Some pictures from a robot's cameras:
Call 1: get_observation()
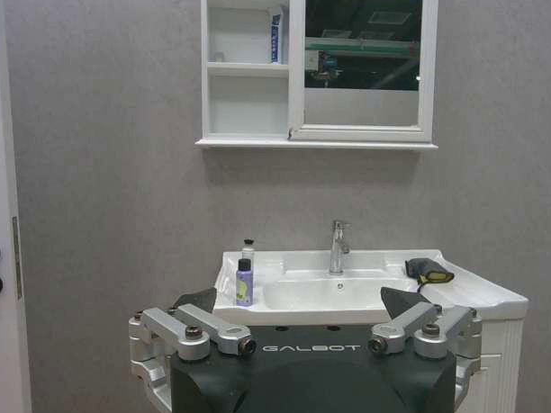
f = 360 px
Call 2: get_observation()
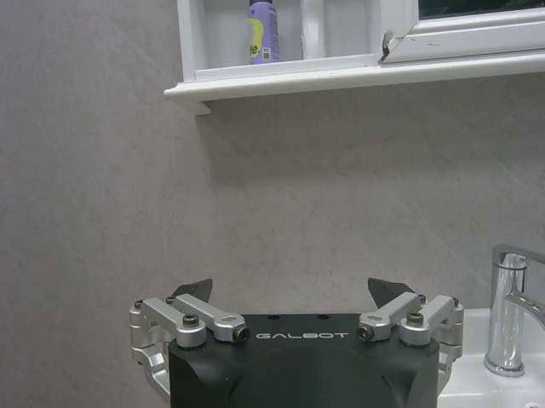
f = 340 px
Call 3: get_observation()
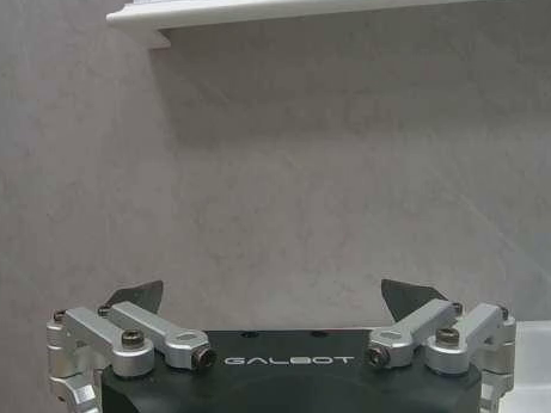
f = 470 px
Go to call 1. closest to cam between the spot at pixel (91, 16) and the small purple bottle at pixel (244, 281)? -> The small purple bottle at pixel (244, 281).
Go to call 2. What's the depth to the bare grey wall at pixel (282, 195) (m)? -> ~0.58 m.
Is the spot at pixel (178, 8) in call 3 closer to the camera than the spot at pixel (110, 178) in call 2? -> Yes.
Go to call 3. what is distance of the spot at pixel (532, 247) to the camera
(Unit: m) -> ~0.59 m.
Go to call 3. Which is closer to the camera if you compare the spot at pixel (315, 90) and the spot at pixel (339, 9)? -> The spot at pixel (339, 9).
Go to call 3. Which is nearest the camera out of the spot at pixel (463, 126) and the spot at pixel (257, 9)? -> The spot at pixel (257, 9).
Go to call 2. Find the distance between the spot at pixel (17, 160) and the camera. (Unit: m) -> ~0.62 m.
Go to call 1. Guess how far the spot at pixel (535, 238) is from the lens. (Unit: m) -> ~1.36 m.
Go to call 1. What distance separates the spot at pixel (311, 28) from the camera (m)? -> ~1.13 m.
